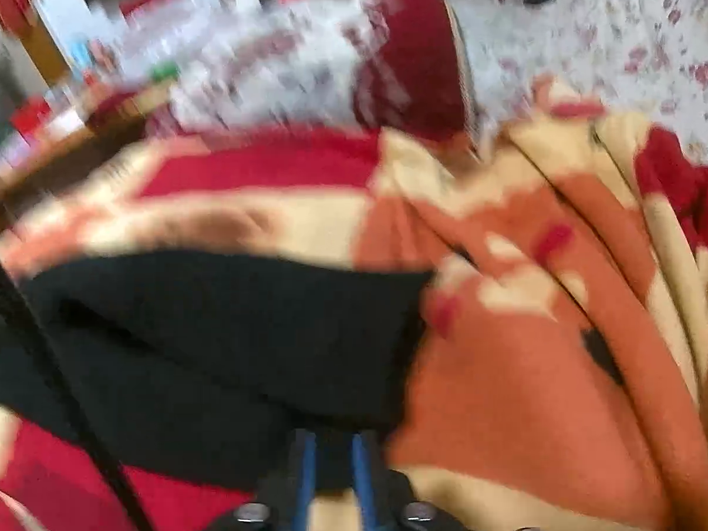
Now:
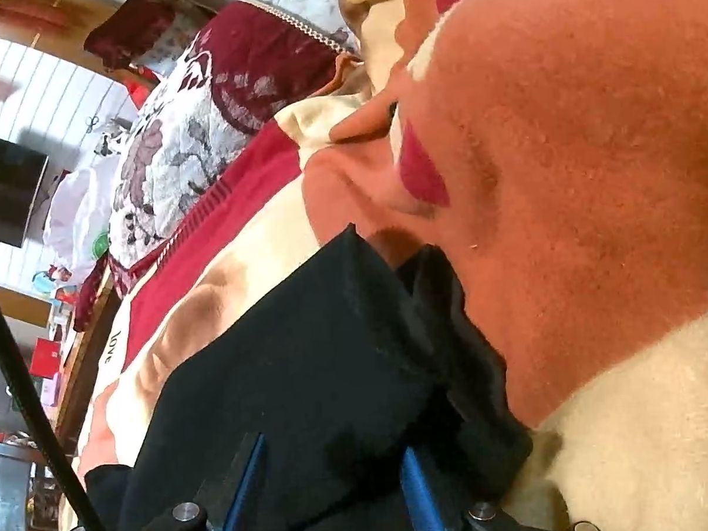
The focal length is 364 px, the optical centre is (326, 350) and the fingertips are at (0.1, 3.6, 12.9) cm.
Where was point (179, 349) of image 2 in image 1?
[193, 237]
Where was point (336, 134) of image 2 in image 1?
[414, 201]
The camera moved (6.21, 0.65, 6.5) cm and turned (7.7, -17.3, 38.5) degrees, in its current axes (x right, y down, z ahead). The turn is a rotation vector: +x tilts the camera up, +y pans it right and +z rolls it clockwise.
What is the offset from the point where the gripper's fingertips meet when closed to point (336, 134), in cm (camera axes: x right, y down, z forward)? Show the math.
In image 1: (414, 201)
Lens distortion: large, but it mostly cancels out here
Corrected for the turn = (414, 201) rotated by (-7.7, 17.3, -38.5) degrees = (420, 185)
Parallax in x = 420 − 336 = 84 px
Pixels from centre = 420 − 326 = 94 px
Depth = (focal length × move right − pixels from centre × move ahead) ÷ parallax = (364 × 6.21 − 94 × 6.5) ÷ 84 = (2260.44 − 611) ÷ 84 = 1649.44 ÷ 84 = 19.6 cm
Right of the camera ≈ 0.6 cm
Down from the camera ≈ -13.4 cm
Offset = (right, down, depth) − fingertips = (0.6, -13.4, 19.6) − (0.1, 3.6, 12.9) = (0.5, -17.0, 6.7) cm
Would the fingertips close on that exact spot? no
